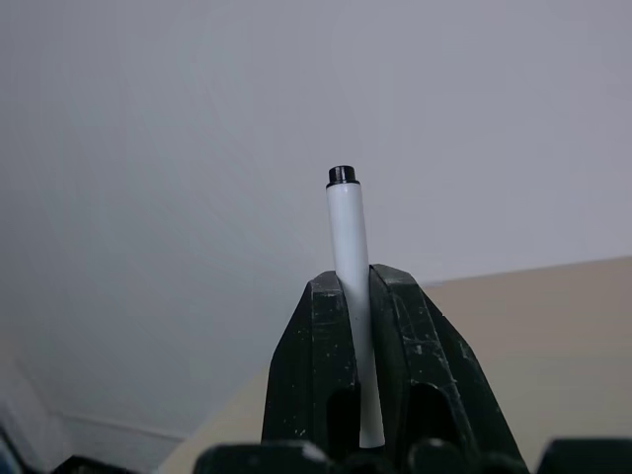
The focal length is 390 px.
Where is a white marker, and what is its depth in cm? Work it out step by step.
Position in the image: (350, 257)
Edge pixels: (341, 165), (369, 447)
Span in pixels = sqrt((369 - 341)^2 + (447 - 165)^2) = 283 px
Physical span: about 6.4 cm
Distance from the camera = focal length * physical span / span in pixels = 390 * 6.4 / 283 = 8.8 cm
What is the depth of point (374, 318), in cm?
8.4
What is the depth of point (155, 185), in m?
0.784
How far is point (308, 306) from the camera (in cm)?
7.5
